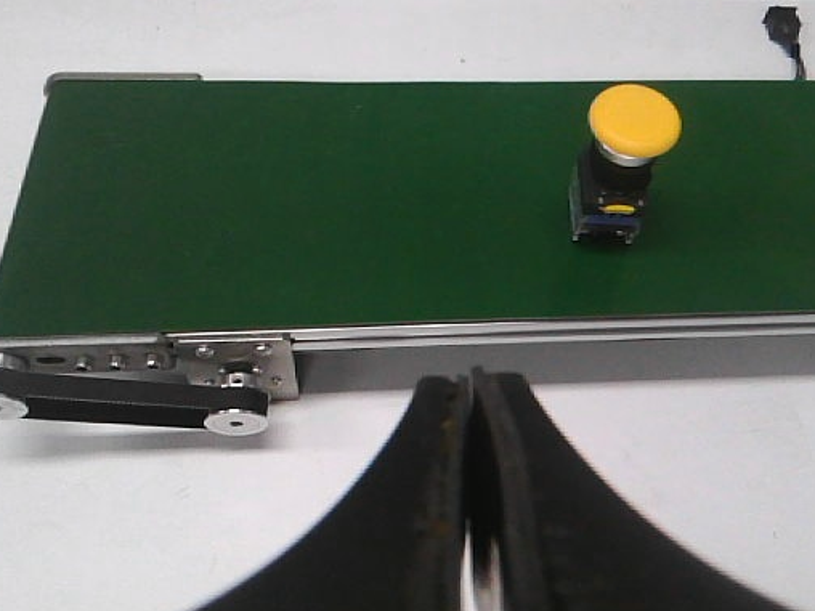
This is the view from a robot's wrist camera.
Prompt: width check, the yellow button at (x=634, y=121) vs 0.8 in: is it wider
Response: Yes

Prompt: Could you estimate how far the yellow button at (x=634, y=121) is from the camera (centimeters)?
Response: 32.7 cm

